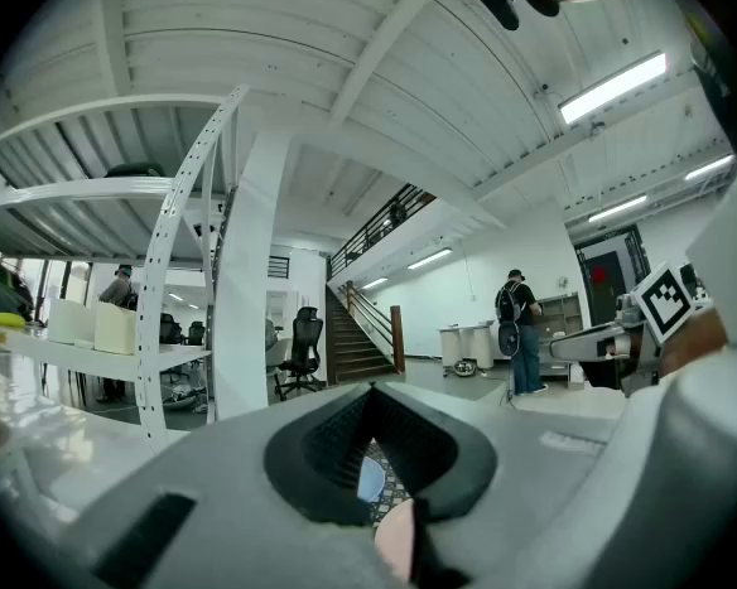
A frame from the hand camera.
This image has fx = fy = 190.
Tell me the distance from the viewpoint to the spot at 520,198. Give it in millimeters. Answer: 2284 millimeters.
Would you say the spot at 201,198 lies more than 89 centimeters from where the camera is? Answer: No.
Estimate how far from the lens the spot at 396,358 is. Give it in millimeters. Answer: 3425 millimeters.
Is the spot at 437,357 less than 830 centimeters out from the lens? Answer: Yes.
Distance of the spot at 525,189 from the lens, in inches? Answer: 81.6 inches.
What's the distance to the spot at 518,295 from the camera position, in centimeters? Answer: 203.4 centimeters.
